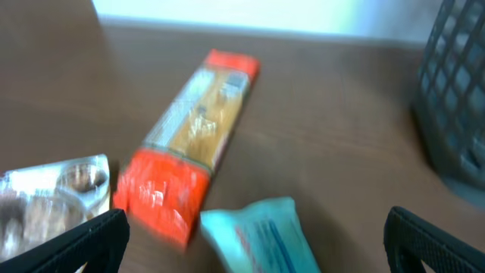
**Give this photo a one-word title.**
Packets

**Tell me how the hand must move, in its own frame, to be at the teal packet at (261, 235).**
0.5in to the right, 2.9in down, 2.4in forward.

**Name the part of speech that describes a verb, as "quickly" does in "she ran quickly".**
An adverb

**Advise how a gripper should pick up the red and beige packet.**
Pinch it gently across its narrow sides so that the wrapper isn't torn or its contents crushed.

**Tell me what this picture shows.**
Several packets, including a red and beige one, a teal one and a silvery one, lie on a brown surface beside a dark mesh container, with black gripper fingers at the bottom corners.

